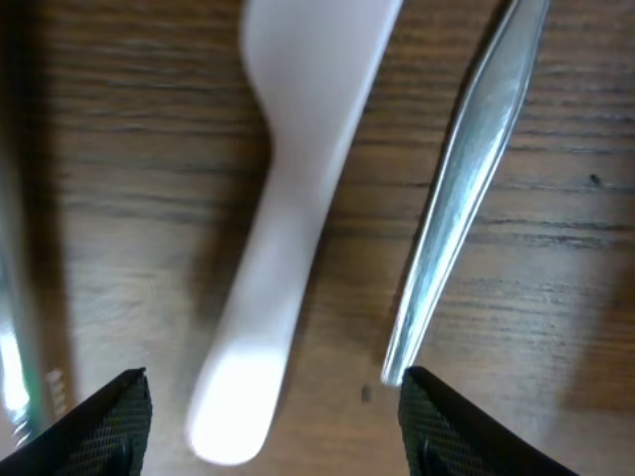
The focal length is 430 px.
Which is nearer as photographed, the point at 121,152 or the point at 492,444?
the point at 492,444

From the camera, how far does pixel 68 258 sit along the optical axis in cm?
9.9

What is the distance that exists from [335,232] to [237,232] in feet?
0.07

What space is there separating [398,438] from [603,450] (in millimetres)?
53

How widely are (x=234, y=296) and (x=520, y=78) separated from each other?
71 millimetres

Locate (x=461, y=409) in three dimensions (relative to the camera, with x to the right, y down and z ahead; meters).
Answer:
(0.024, 0.029, 0.074)

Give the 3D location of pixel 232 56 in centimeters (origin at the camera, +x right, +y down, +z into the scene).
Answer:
(-1.5, -3.3, 7.6)

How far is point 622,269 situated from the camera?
0.09 m

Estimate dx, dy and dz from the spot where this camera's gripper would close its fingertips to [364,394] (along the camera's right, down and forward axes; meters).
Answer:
(0.022, 0.008, 0.020)

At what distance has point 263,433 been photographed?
0.12 meters

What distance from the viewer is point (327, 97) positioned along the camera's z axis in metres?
0.08

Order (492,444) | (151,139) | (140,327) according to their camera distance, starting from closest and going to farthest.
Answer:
(492,444) → (151,139) → (140,327)

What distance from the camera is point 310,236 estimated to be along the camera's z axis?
93mm

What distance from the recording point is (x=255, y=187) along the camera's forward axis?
8.8cm

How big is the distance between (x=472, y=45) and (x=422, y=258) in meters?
0.04

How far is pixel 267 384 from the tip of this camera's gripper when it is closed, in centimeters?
1.6

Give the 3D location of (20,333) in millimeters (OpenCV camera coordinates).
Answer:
(-80, 26, 108)

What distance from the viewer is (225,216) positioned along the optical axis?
9.2 centimetres

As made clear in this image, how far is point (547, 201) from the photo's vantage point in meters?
0.09

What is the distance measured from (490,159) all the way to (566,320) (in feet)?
0.14

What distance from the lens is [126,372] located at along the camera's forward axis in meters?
0.09

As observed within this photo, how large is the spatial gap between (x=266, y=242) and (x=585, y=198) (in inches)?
2.48

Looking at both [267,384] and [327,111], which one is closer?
[327,111]

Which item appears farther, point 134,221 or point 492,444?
point 134,221

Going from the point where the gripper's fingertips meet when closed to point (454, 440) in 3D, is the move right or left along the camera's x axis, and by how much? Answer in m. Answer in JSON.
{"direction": "right", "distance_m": 0.031}

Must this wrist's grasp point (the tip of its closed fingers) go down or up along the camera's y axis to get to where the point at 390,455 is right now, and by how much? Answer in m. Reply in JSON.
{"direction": "down", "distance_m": 0.029}

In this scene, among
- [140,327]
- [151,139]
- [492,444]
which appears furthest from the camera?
[140,327]
